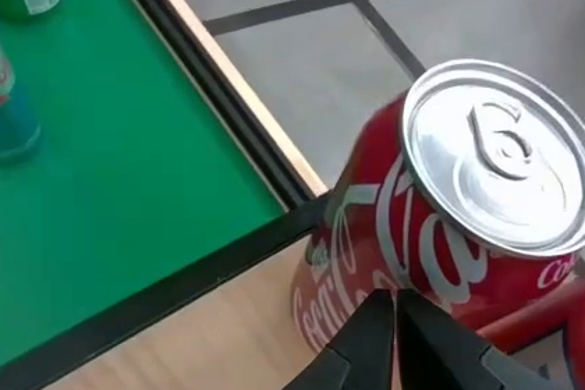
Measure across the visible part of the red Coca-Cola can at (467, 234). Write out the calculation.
Physical size ≈ 6.0 cm
Edge pixels: (343, 173), (560, 281)
Size in the image = √((560 - 343)² + (281 - 173)²) = 242 px
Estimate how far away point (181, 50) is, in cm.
41.1
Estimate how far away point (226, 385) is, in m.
0.180
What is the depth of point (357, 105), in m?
1.560
